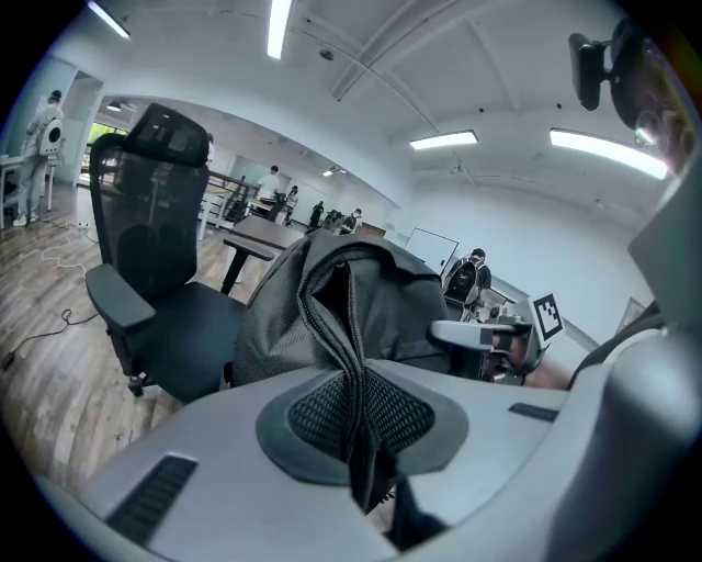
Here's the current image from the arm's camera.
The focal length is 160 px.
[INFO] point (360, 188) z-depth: 4.96 m
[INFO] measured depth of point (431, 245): 3.22 m
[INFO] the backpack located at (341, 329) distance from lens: 0.10 m
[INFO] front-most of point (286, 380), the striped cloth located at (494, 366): Not in frame
